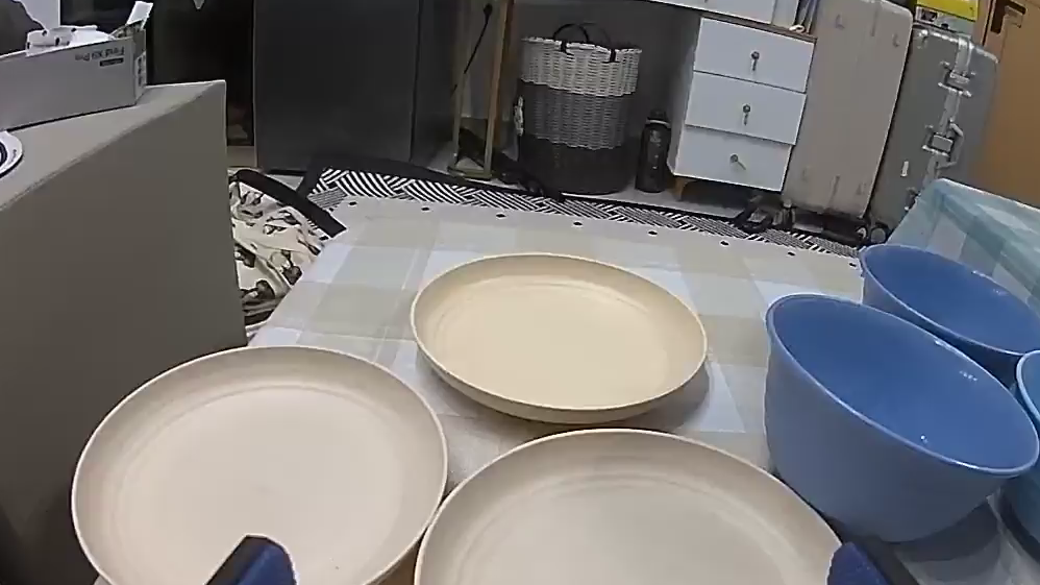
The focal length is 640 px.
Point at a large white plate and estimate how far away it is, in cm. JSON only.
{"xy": [541, 336], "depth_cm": 45.1}
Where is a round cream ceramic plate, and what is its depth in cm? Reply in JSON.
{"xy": [308, 449], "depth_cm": 32.8}
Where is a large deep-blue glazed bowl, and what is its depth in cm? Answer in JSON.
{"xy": [847, 369], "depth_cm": 37.1}
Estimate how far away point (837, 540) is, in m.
0.277
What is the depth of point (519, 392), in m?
0.394
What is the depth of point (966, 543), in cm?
31.6
